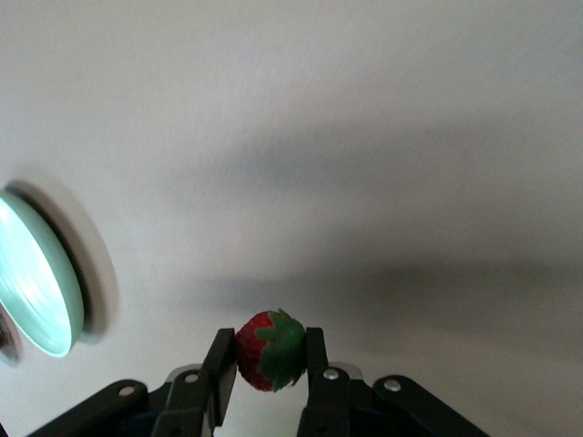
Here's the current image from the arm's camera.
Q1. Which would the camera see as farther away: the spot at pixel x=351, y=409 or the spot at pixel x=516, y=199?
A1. The spot at pixel x=516, y=199

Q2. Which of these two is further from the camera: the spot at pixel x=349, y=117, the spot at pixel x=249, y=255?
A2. The spot at pixel x=249, y=255

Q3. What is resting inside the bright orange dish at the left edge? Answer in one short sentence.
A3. The dish at the left edge is pale mint green, not orange, and nothing can be seen resting inside it.

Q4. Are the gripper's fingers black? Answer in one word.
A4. Yes

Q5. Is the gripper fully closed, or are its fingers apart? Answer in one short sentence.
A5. The gripper's fingers are partly open, with a strawberry held between them.

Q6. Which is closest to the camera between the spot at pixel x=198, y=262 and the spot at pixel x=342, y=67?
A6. The spot at pixel x=342, y=67

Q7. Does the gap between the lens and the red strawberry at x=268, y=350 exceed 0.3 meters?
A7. No

